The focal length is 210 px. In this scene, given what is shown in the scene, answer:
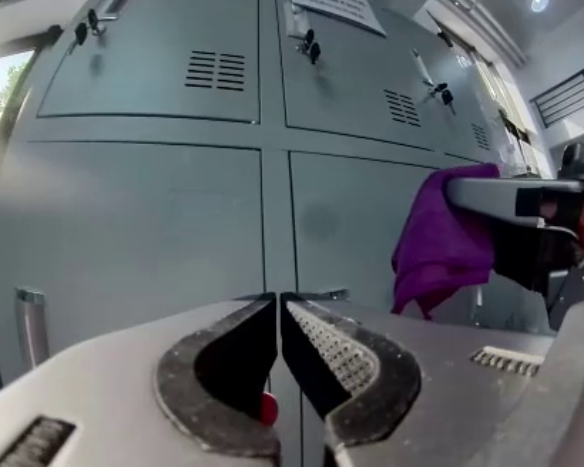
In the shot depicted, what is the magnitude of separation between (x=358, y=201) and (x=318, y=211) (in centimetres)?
5.4

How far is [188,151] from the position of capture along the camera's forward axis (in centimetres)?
18.0

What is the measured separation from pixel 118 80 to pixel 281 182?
21.7 centimetres

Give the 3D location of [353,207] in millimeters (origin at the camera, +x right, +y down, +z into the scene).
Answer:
(70, -28, 238)

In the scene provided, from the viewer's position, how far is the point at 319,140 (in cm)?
23.0

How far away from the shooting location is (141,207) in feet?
0.54

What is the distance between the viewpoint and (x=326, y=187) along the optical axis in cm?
22.8

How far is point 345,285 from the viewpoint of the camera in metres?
0.23

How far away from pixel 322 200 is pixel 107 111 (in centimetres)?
24.7

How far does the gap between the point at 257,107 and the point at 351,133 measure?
12.2cm

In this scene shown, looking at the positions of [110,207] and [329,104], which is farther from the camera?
[329,104]

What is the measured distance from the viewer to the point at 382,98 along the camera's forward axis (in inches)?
10.96

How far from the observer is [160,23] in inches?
6.53

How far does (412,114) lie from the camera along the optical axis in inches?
11.82

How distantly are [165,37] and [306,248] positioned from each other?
307mm

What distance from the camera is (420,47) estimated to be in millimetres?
367

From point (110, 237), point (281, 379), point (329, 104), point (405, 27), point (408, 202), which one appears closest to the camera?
point (110, 237)

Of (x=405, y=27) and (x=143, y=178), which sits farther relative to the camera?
(x=405, y=27)

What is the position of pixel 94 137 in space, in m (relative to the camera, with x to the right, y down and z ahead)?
(-0.192, -0.085, 0.145)

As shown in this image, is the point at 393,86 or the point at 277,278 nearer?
the point at 277,278

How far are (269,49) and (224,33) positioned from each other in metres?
0.07

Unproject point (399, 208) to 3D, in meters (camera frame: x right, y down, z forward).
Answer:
(0.138, -0.028, 0.262)

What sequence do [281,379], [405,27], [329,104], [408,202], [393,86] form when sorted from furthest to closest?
[405,27] > [393,86] > [408,202] > [329,104] > [281,379]
